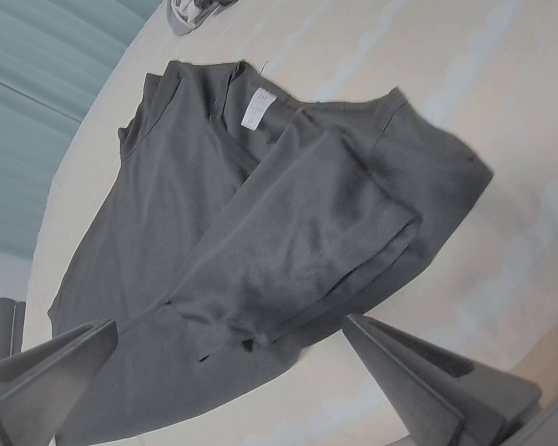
Q: Pixel (388, 1) closer than pixel (46, 133)?
1: No 2: Yes
A: 2
Q: How far is pixel (171, 357) to pixel (46, 133)?
1: 185 centimeters 2: 377 centimeters 3: 538 centimeters 4: 264 centimeters
A: 1
Q: what is distance of pixel (115, 104) to the camera
1: 35 centimeters 2: 56 centimeters 3: 22 centimeters
A: 2
